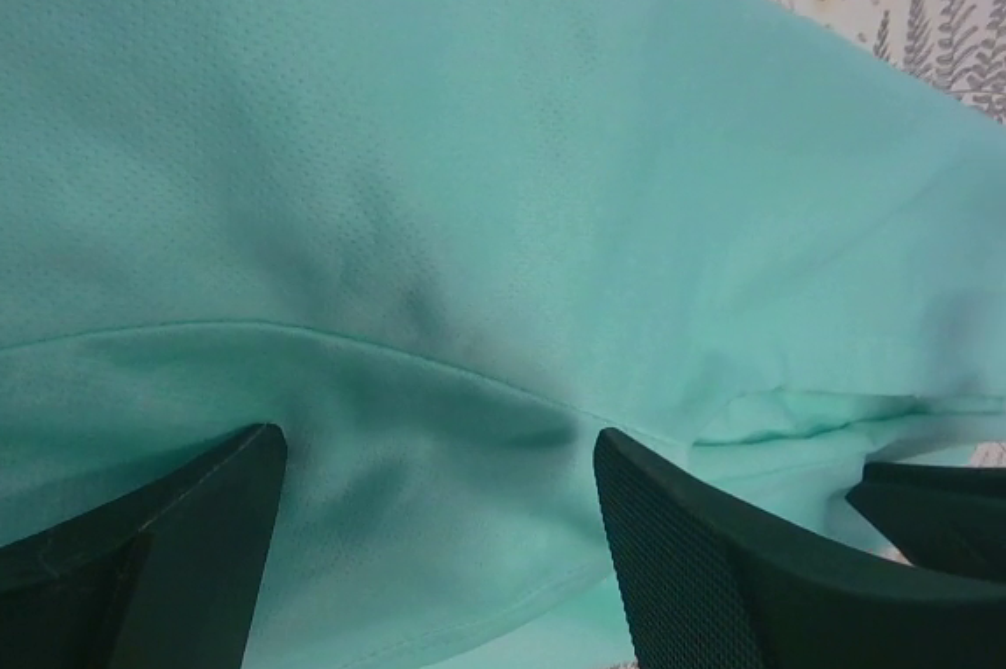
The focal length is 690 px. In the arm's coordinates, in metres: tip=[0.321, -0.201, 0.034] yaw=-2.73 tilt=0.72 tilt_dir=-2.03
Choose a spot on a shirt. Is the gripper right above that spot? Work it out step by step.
Shirt: at (419, 282)
Spot straight below the gripper: (396, 412)
Error right in the image: about 0.006 m
Error up in the image: about 0.030 m
Image right, in the arm's axes = (cos(yaw), sin(yaw)) = (cos(-2.73), sin(-2.73)) = (-0.916, -0.400)
Image up, in the arm's axes = (-sin(yaw), cos(yaw)) = (0.400, -0.916)
Move = error right * image right + error up * image up = 0.006 * (-0.916, -0.400) + 0.030 * (0.400, -0.916) = (0.007, -0.030) m
Goal = tip + move = (0.321, -0.201) + (0.007, -0.030) = (0.328, -0.231) m
Distance to move = sqrt(0.007^2 + (-0.030)^2) = 0.031 m
Lined up (within 0.02 m)? 0.031 >= 0.02, so no
